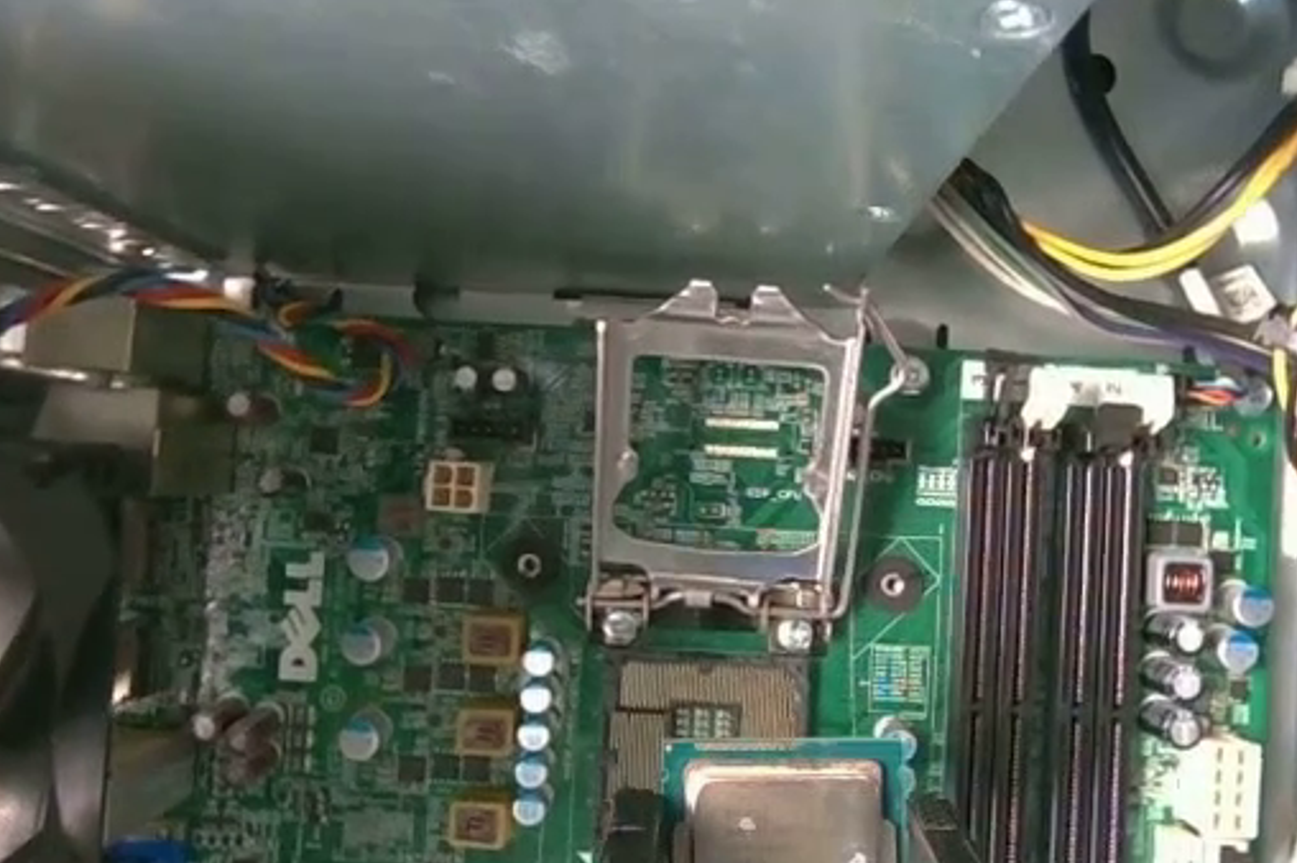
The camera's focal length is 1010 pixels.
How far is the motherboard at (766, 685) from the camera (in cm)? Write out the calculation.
Actual size ≈ 23.0 cm
Opposite edges: (157, 677), (1265, 692)
Size in the image = √((1265 - 157)² + (692 - 677)²) = 1108 px
Depth = focal length · actual size / size in the image = 1010 · 23.0 / 1108 = 21.0 cm
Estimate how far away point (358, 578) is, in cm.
20.6
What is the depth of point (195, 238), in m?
0.184
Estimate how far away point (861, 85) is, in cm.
9.8
